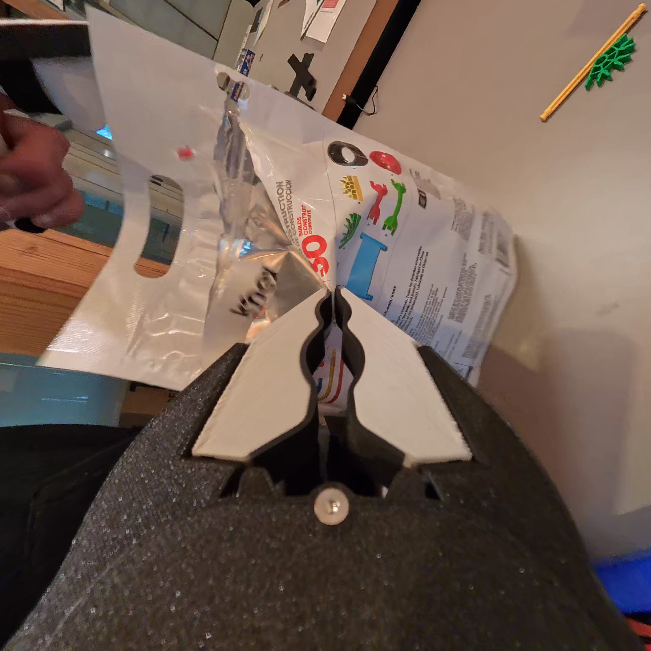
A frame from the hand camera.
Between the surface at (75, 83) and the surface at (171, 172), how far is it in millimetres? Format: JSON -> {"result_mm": 121}
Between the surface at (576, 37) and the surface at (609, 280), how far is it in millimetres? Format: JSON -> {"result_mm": 235}
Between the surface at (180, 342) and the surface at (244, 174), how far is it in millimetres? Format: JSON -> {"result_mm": 96}
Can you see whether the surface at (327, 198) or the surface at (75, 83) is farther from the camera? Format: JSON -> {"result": "surface at (75, 83)"}
